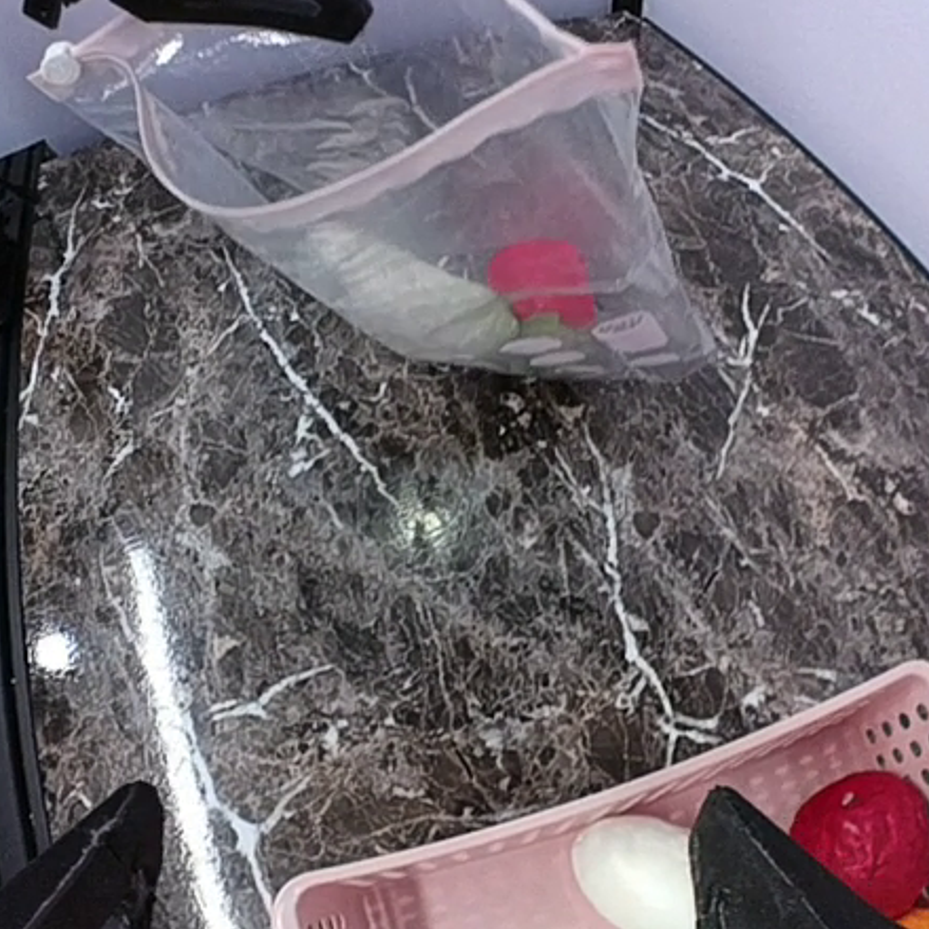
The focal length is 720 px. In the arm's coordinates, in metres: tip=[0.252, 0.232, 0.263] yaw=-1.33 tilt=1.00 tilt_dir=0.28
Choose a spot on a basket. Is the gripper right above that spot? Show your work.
Basket: at (490, 898)
Spot straight below the gripper: (457, 855)
Gap right in the image ≈ 0.014 m
Gap up in the image ≈ -0.020 m
Image right, in the arm's axes = (cos(yaw), sin(yaw)) = (cos(-1.33), sin(-1.33)) = (0.238, -0.971)
Image up, in the arm's axes = (-sin(yaw), cos(yaw)) = (0.971, 0.238)
Move = gap right * image right + gap up * image up = 0.014 * (0.238, -0.971) + (-0.020) * (0.971, 0.238) = (-0.016, -0.018) m
Target = tip + move = (0.252, 0.232) + (-0.016, -0.018) = (0.236, 0.214) m
Distance to move = sqrt((-0.016)^2 + (-0.018)^2) = 0.024 m
Lined up (within 0.02 m)? 0.024 >= 0.02, so no
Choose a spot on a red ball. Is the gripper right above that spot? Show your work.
Red ball: at (864, 824)
Spot straight below the gripper: (457, 855)
Gap right in the image ≈ 0.171 m
Gap up in the image ≈ -0.006 m, ignoring height (the point only appears above the landing spot because of the viewpoint)
Image right, in the arm's axes = (cos(yaw), sin(yaw)) = (cos(-1.33), sin(-1.33)) = (0.238, -0.971)
Image up, in the arm's axes = (-sin(yaw), cos(yaw)) = (0.971, 0.238)
Move = gap right * image right + gap up * image up = 0.171 * (0.238, -0.971) + (-0.006) * (0.971, 0.238) = (0.035, -0.167) m
Target = tip + move = (0.252, 0.232) + (0.035, -0.167) = (0.287, 0.065) m
Distance to move = sqrt(0.035^2 + (-0.167)^2) = 0.171 m
Lined up (within 0.02 m)? 0.171 >= 0.02, so no
